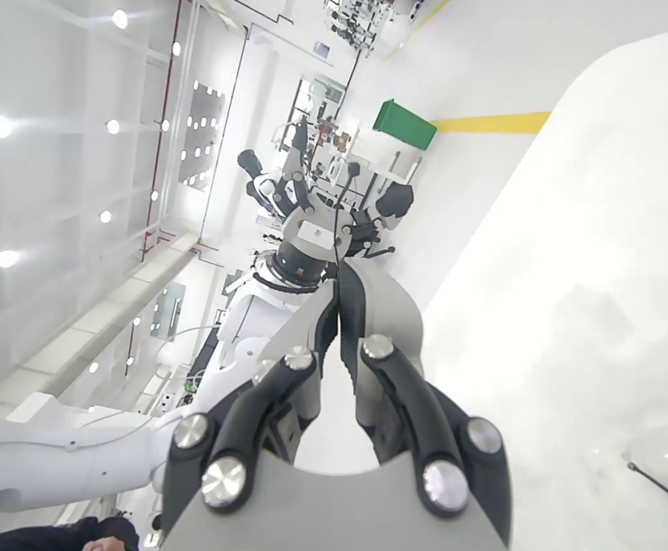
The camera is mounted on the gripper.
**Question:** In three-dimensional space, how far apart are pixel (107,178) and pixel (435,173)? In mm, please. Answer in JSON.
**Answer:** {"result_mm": 6174}

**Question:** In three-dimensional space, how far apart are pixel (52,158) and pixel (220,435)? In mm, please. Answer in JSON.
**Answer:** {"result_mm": 6339}

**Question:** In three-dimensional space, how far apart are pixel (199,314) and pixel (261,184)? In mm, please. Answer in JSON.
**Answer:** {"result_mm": 5928}

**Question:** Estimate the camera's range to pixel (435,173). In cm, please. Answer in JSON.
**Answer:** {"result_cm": 214.7}

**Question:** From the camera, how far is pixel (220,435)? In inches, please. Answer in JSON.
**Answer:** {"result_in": 2.7}

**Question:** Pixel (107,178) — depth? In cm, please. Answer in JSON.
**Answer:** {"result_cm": 555.5}

